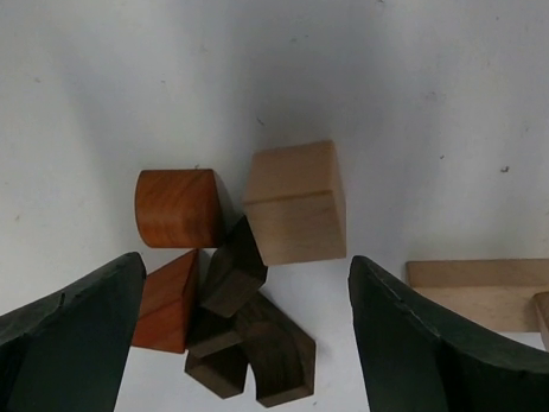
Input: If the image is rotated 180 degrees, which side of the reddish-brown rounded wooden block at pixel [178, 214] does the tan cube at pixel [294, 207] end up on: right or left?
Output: left
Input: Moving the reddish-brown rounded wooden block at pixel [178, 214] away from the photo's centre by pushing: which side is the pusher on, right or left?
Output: right
